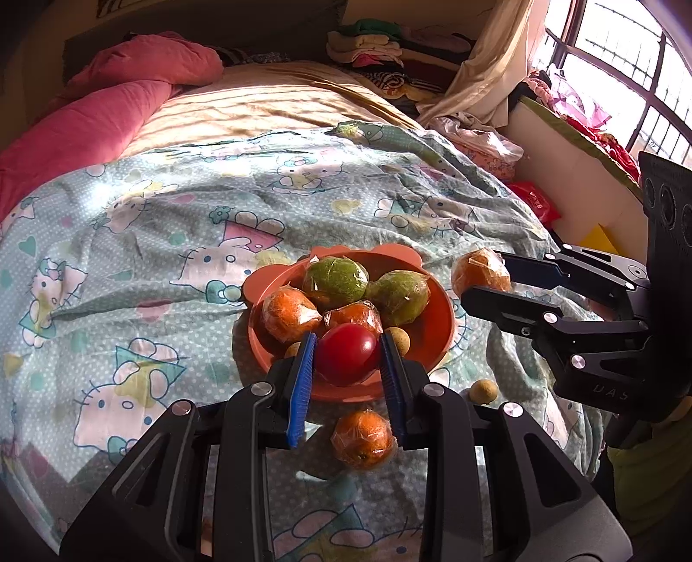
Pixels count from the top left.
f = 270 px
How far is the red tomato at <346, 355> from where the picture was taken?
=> 10.7 cm
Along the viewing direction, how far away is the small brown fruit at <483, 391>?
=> 17.8 cm
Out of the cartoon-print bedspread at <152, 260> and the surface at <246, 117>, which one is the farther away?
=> the surface at <246, 117>
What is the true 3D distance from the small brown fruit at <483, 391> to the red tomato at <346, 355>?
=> 14.4 cm
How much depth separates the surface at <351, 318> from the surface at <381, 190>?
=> 16.5 cm
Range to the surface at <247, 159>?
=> 34.9 cm
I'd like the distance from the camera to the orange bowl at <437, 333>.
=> 19.6 cm
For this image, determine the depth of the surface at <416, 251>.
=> 25.3 cm
